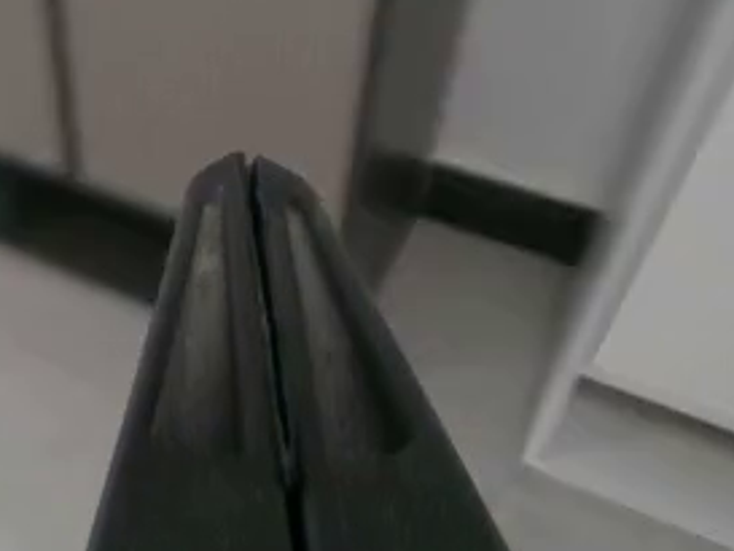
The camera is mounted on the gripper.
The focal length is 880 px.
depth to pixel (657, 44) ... 59.0 cm
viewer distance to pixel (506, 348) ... 60.7 cm
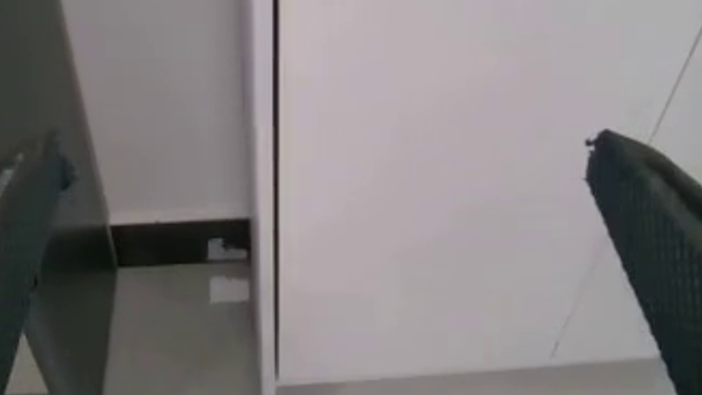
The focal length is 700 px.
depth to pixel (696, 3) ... 29.7 cm
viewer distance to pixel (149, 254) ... 60.2 cm
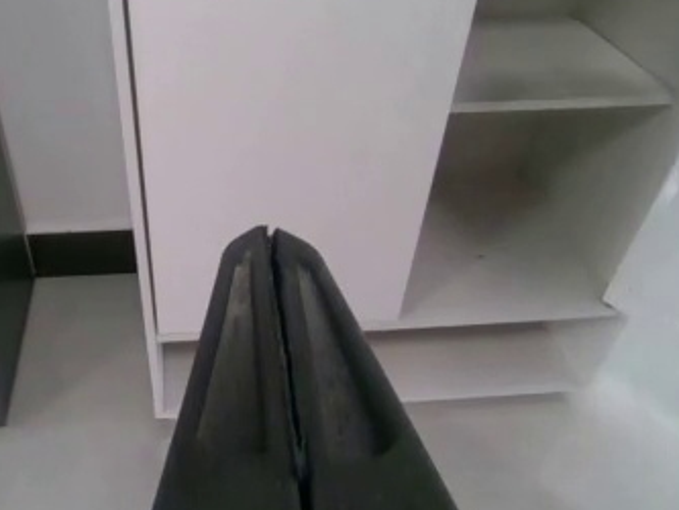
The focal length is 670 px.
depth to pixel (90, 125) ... 56.1 cm
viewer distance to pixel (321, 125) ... 38.9 cm
